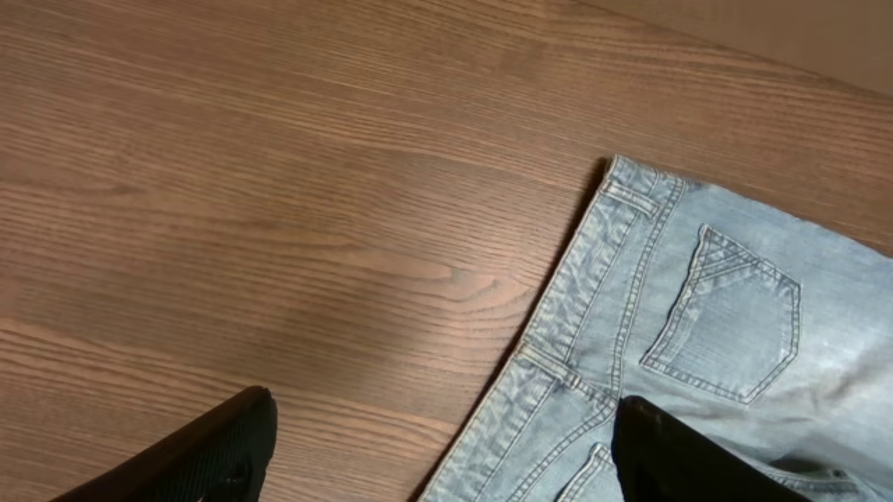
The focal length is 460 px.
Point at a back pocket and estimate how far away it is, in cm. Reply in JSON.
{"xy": [723, 349], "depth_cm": 39.1}
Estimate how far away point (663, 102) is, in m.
0.400
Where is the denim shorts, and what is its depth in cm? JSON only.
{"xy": [715, 311], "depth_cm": 39.2}
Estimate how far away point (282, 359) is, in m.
0.356
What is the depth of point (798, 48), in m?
0.392
